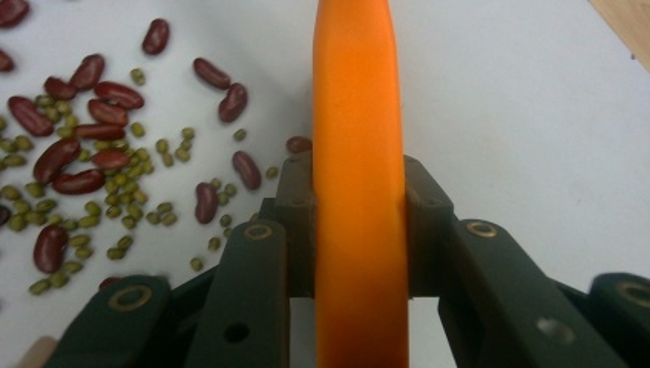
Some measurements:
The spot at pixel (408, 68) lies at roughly 16.2 centimeters from the camera.
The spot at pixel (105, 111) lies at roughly 11.7 centimeters from the camera.
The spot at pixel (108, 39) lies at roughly 12.3 centimeters from the camera.
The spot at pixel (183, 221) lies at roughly 12.2 centimeters from the camera.
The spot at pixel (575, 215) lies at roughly 18.4 centimeters from the camera.
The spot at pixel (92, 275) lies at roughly 11.2 centimeters from the camera.
